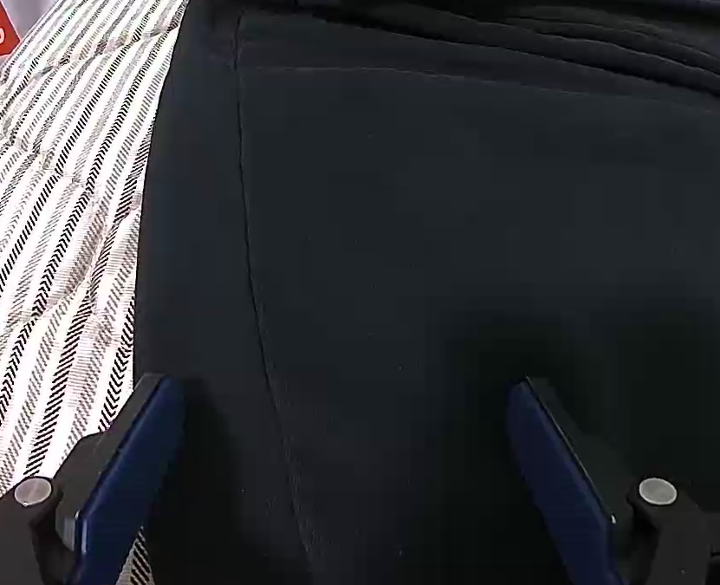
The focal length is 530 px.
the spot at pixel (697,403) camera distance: 12 cm.
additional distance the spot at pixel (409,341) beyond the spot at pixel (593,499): 5 cm.
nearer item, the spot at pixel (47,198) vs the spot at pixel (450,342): The spot at pixel (450,342).
